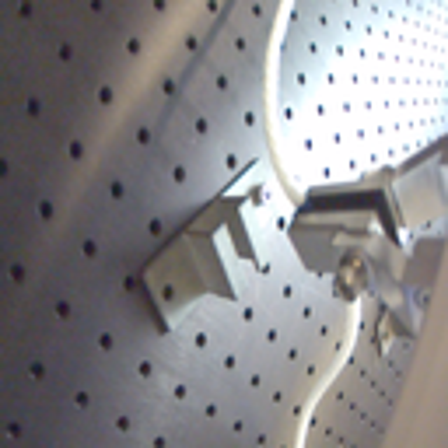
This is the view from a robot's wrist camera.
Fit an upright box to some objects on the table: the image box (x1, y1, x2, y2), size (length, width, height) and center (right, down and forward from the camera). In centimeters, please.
metal bracket: [144, 161, 284, 329]; [9.5, 3.9, 2.9]; [0.7, 0.8, 19.3] cm

